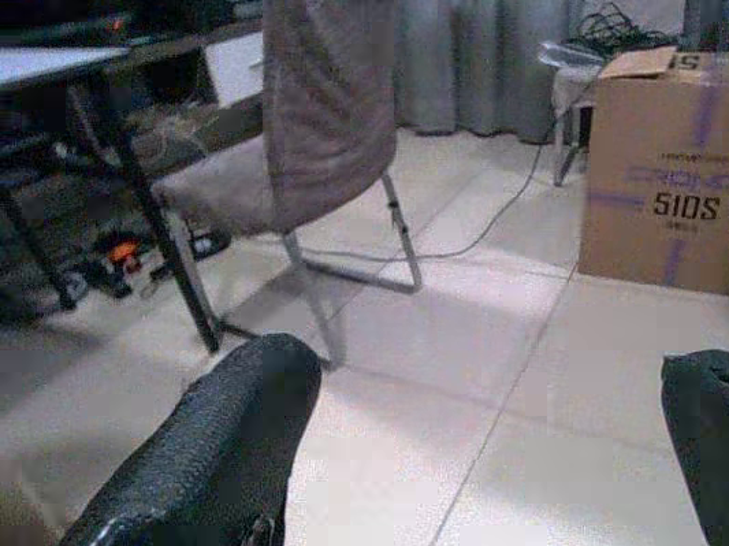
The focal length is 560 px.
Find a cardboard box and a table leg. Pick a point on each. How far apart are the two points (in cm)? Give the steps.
Cardboard box: at (709, 144), depth ≈ 123.2 cm
Table leg: at (193, 290), depth ≈ 133.4 cm
Difference in the image plane ≈ 121.6 cm
Depth difference = 133.4 − 123.2 = 10.2 cm
Straight-line distance = √(difference in the image plane² + depth difference²) = √(121.6² + 10.2²) = 122.0 cm
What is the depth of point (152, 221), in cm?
121.7
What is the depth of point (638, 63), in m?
1.313
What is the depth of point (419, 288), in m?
1.561
